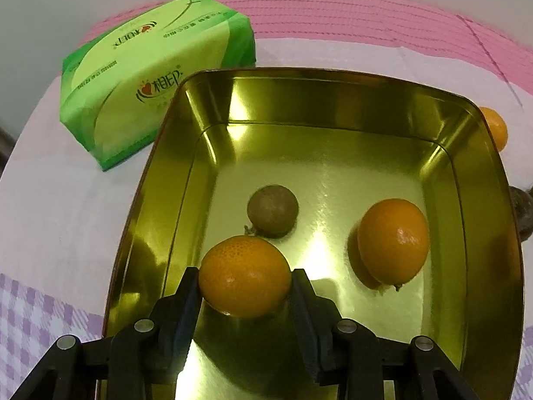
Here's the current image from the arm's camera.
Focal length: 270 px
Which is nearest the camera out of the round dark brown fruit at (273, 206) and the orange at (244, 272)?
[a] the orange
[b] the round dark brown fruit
a

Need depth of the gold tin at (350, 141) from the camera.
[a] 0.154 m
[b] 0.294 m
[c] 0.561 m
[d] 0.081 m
a

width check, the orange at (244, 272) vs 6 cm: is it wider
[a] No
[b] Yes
a

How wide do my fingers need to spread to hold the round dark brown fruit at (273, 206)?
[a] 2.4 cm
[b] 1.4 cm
a

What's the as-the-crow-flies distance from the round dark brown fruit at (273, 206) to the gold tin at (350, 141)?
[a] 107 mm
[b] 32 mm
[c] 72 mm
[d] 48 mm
c

